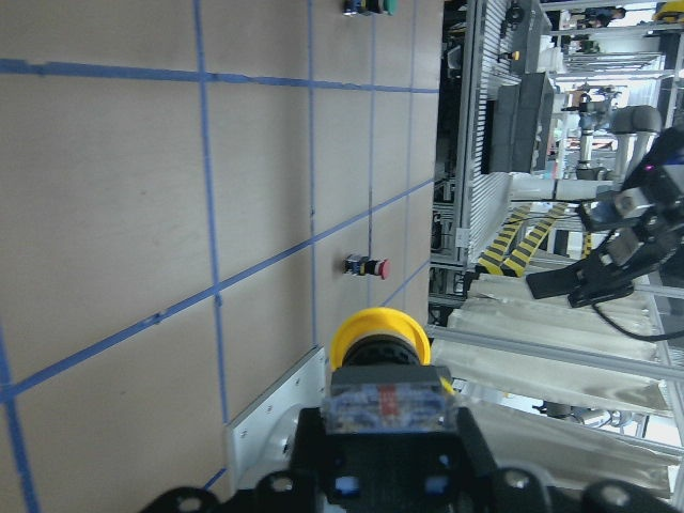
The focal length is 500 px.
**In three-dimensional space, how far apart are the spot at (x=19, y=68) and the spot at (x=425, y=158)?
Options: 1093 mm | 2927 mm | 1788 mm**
1093 mm

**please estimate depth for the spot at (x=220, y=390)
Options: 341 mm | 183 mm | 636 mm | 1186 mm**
636 mm

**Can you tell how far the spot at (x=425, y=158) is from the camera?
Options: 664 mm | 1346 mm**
1346 mm

